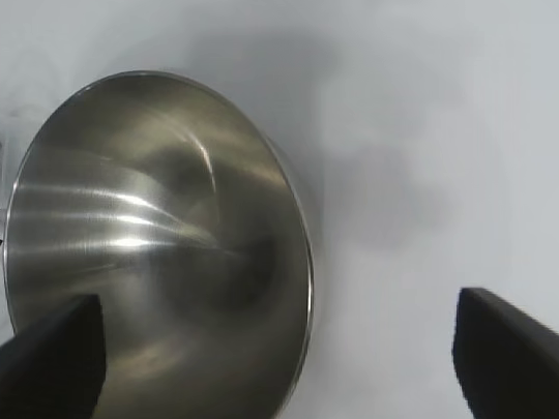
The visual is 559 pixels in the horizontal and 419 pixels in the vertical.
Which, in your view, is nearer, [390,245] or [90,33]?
[390,245]

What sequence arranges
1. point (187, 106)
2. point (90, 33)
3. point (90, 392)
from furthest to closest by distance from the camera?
1. point (90, 33)
2. point (187, 106)
3. point (90, 392)

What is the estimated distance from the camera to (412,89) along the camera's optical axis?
0.32 m

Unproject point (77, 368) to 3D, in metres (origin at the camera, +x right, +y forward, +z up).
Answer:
(-0.040, 0.106, -0.032)

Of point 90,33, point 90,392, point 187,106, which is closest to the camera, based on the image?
point 90,392

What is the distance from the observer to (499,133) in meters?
0.29

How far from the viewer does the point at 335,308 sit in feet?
1.07

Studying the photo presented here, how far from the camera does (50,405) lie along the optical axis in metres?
0.10

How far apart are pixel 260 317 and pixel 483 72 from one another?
19.1 centimetres

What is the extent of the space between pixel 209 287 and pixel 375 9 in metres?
0.20

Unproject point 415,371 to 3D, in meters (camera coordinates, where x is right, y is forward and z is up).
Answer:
(0.077, 0.306, -0.092)

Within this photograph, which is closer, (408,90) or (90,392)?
(90,392)

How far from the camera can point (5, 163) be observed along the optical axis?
450 mm

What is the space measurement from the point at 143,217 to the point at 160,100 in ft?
0.31

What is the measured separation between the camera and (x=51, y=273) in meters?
0.32

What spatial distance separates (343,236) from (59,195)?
0.17 m

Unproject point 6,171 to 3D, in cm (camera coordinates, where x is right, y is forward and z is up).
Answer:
(-23.1, 44.8, 3.3)

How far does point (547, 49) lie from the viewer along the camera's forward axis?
0.943 ft

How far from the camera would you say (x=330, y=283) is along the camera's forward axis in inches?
12.94

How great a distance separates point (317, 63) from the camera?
0.34m

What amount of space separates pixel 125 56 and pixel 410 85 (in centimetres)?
21.9

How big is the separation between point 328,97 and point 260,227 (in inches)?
3.66

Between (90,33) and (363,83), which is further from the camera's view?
(90,33)
